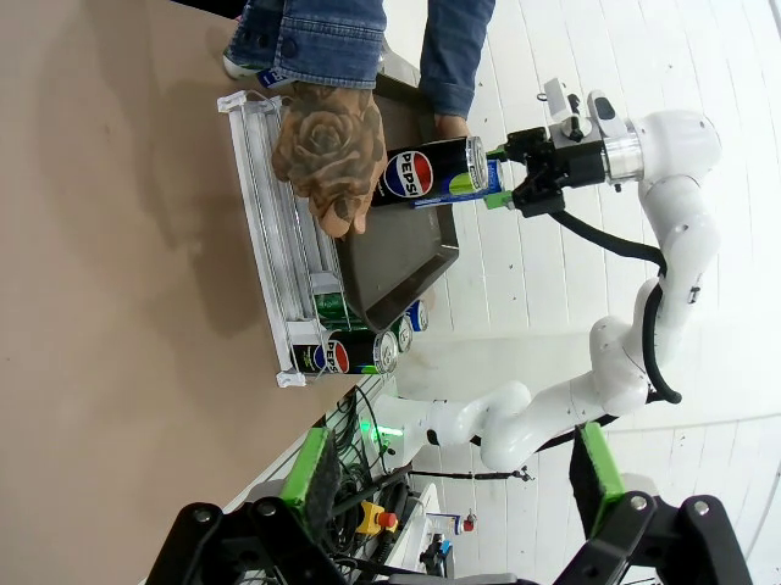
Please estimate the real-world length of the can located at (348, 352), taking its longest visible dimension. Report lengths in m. 0.136 m
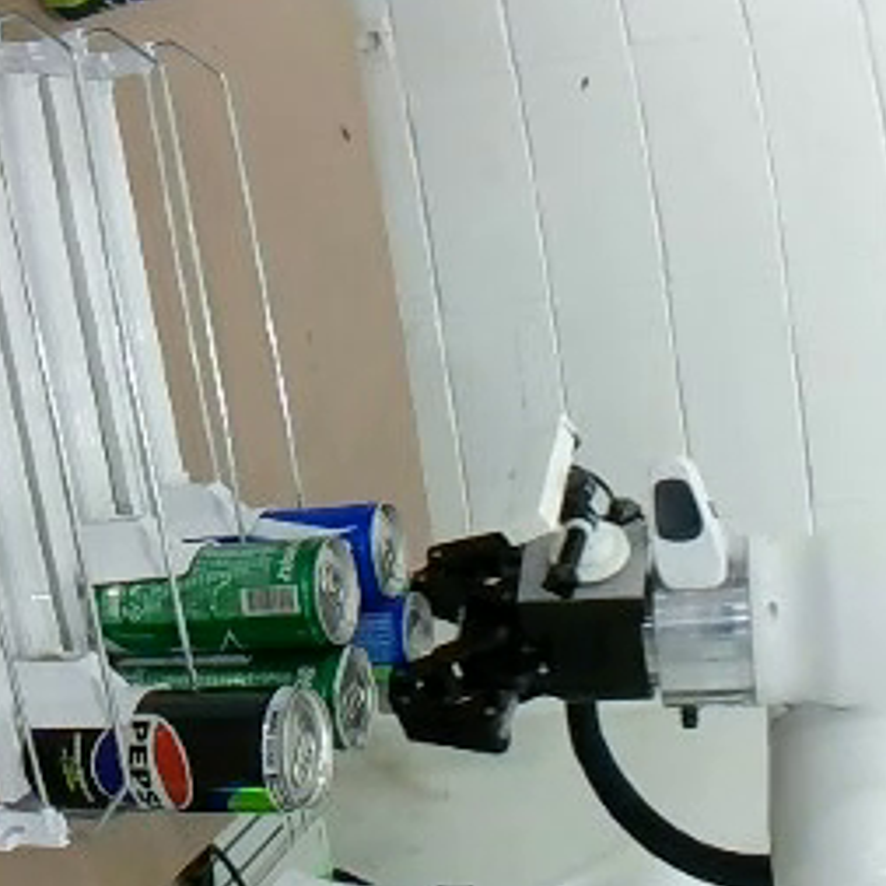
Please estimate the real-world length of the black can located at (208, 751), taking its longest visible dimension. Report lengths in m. 0.138 m
